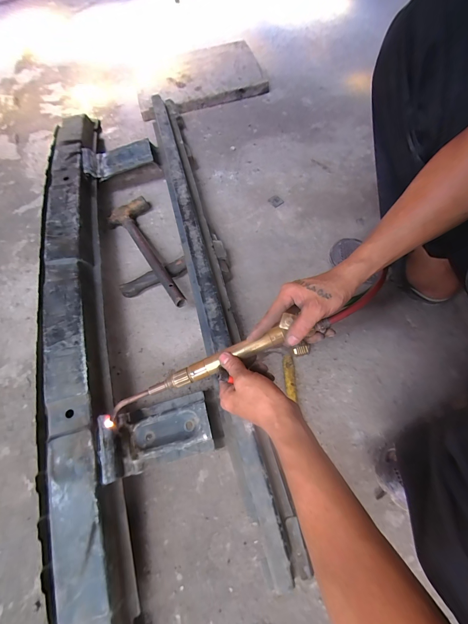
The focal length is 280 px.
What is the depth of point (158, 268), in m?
0.629
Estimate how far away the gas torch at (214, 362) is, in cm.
40.0
